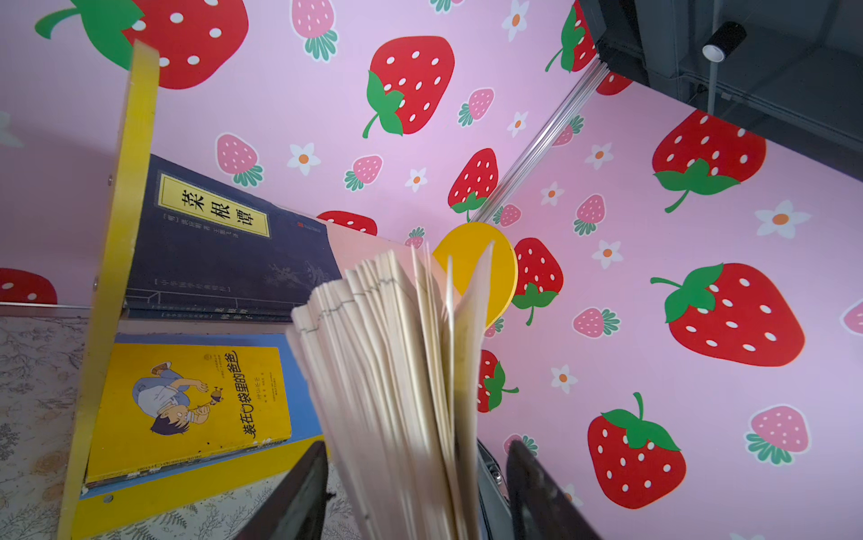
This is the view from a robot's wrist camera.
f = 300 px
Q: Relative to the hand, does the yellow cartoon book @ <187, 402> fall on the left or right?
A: left
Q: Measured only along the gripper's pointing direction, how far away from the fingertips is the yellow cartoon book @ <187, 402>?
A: about 22.8 centimetres
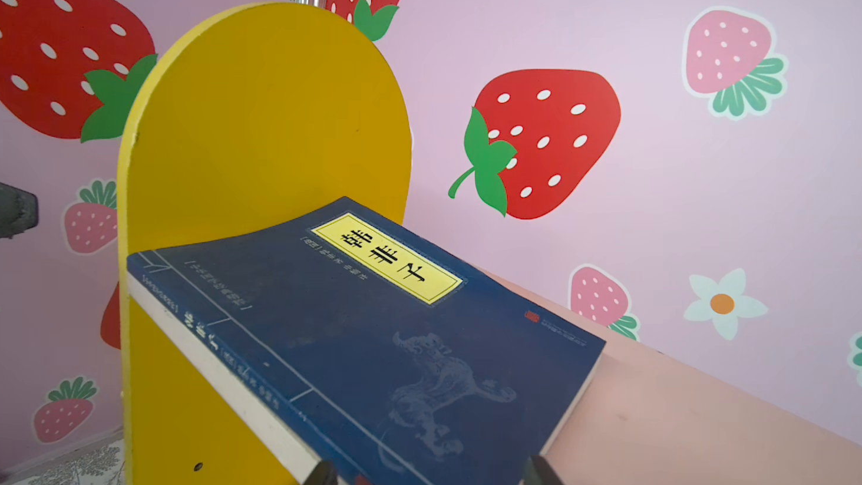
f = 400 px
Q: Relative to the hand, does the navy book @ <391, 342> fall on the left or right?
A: left
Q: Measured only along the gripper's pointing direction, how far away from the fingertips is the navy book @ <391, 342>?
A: about 6.7 centimetres
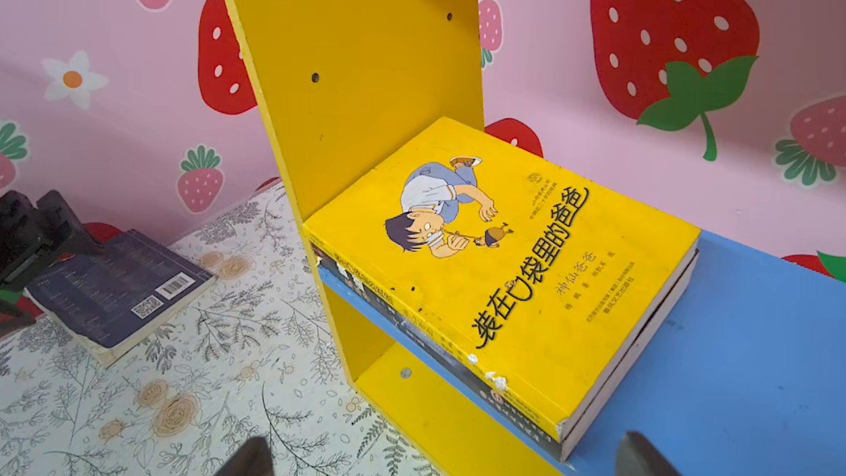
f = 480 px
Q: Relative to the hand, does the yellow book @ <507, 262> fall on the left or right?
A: right
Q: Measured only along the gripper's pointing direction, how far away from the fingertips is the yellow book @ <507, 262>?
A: about 16.9 centimetres
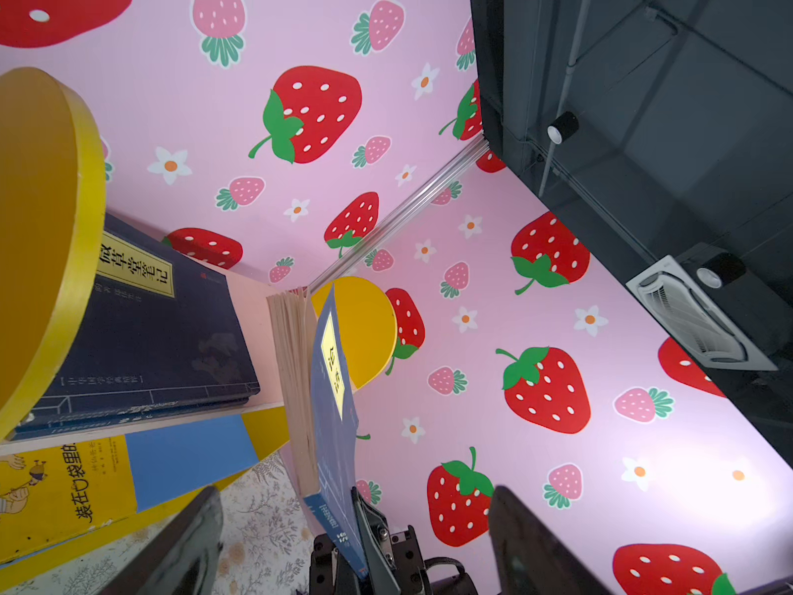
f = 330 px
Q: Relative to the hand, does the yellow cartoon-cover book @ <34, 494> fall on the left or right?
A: left
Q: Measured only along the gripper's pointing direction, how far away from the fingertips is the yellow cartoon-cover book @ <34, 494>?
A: about 17.2 centimetres
